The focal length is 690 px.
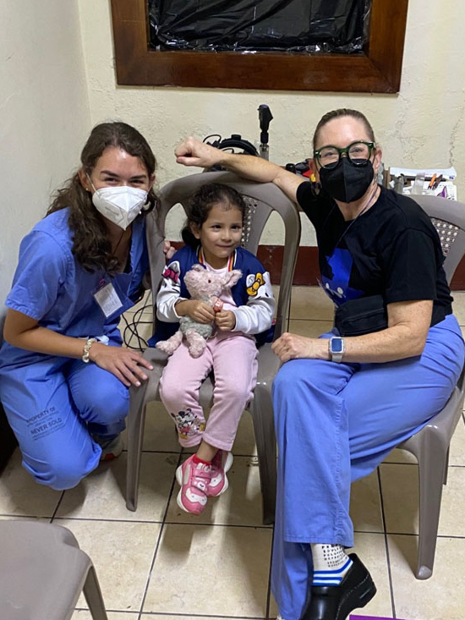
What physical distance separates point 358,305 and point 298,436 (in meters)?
0.38

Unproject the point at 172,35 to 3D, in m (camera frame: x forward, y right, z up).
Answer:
(3.04, -0.25, 1.15)

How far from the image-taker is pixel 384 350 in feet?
5.43

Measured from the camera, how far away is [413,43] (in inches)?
117

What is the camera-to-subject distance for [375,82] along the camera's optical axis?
9.87 ft

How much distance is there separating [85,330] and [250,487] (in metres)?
0.71

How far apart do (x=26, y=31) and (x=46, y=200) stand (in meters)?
0.57

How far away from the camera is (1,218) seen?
7.35 feet

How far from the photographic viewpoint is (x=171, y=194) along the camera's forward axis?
2206 mm

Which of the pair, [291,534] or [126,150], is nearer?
[291,534]

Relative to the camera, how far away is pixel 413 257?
1.65 m

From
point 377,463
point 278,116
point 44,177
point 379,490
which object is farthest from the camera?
point 278,116

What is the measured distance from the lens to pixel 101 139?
1878mm

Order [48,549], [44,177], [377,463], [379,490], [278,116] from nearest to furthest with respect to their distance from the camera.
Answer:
1. [48,549]
2. [377,463]
3. [379,490]
4. [44,177]
5. [278,116]

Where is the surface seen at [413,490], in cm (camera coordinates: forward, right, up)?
(214, 58, -58)

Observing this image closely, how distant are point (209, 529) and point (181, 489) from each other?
7.7 inches

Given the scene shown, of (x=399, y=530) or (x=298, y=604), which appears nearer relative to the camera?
(x=298, y=604)

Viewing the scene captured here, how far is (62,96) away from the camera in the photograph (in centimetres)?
285

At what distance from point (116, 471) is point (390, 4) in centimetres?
214

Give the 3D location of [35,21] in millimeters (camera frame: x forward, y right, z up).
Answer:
(2569, -685, 1005)

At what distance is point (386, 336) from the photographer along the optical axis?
5.43ft

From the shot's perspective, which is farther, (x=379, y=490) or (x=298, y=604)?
(x=379, y=490)

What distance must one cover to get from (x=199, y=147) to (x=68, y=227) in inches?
18.1
